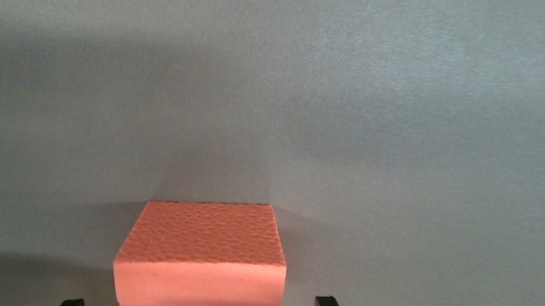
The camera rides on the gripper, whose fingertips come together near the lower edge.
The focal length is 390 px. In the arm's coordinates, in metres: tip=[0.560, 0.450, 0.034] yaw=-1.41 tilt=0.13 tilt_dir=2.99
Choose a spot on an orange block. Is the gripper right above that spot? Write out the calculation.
Orange block: at (200, 267)
Where the gripper would land: (200, 304)
Error right in the picture ~ 0.003 m
Error up in the picture ~ 0.034 m
Picture right, in the arm's axes = (cos(yaw), sin(yaw)) = (cos(-1.41), sin(-1.41)) = (0.160, -0.987)
Picture up, in the arm's axes = (-sin(yaw), cos(yaw)) = (0.987, 0.160)
Move = error right * picture right + error up * picture up = 0.003 * (0.160, -0.987) + 0.034 * (0.987, 0.160) = (0.034, 0.002) m
Target = tip + move = (0.560, 0.450) + (0.034, 0.002) = (0.594, 0.452) m
Distance to move = sqrt(0.034**2 + 0.002**2) = 0.034 m
Lined up (within 0.02 m)? 0.034 >= 0.02, so no
